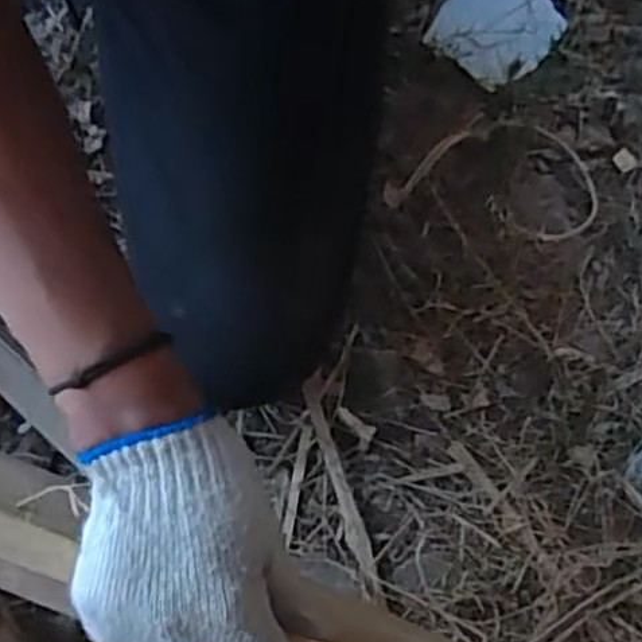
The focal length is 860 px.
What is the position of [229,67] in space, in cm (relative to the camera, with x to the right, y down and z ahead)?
(-5.0, -13.9, 50.9)

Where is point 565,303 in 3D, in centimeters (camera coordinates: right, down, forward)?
(18.4, -1.1, 64.3)

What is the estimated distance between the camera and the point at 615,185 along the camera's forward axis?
67.0 cm

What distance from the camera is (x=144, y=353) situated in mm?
384

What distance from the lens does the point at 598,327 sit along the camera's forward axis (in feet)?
2.080

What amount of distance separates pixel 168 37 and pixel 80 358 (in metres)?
0.207

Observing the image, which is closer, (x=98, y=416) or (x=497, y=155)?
(x=98, y=416)

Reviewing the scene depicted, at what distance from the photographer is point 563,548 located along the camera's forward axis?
1.880 feet

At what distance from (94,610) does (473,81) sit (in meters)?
0.508

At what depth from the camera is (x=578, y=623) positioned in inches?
21.92

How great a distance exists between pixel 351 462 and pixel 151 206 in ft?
0.746

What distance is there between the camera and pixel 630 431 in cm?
60.2

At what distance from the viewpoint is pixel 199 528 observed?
0.365m

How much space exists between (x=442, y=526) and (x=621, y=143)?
1.093ft

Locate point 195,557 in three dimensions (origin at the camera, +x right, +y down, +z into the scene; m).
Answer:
(-0.053, 0.102, 0.360)

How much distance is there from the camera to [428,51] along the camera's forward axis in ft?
2.319

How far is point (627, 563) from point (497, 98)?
37.0 cm

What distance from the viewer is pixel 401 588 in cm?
57.1
